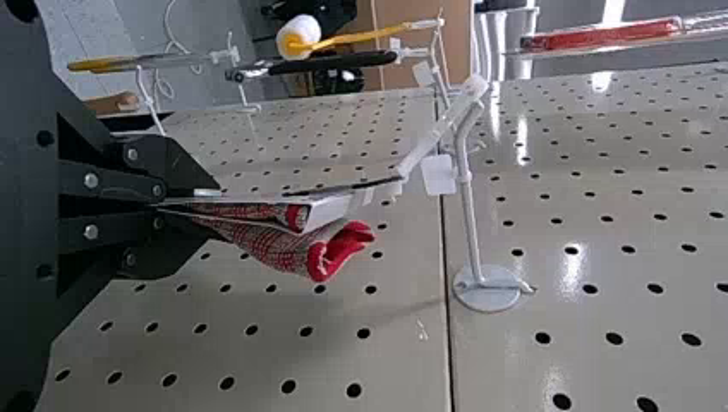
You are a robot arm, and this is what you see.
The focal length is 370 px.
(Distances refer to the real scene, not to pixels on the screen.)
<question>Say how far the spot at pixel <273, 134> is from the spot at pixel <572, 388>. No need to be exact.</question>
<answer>38 centimeters</answer>
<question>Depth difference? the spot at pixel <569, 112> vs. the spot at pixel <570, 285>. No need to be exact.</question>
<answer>19 centimeters</answer>
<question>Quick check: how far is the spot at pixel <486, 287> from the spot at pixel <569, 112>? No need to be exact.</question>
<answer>27 centimeters</answer>
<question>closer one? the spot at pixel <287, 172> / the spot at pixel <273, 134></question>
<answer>The spot at pixel <287, 172></answer>
